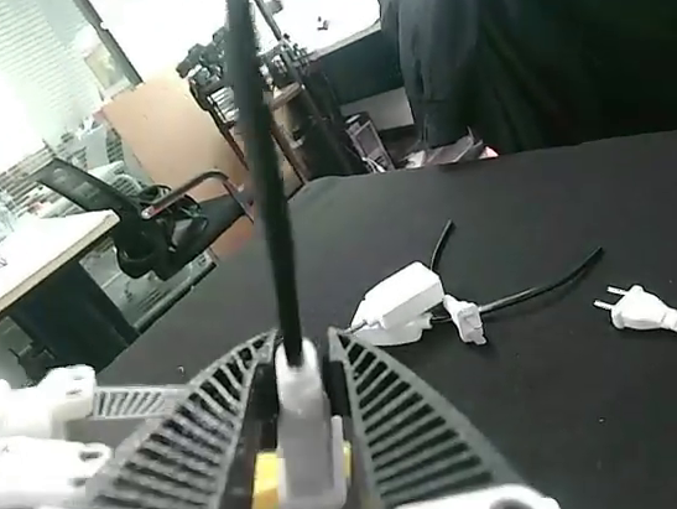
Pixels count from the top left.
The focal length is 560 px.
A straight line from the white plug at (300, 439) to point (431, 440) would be 1.6 in long.
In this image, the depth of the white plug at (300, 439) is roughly 4.8 in.
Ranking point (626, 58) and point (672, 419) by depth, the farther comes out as point (626, 58).
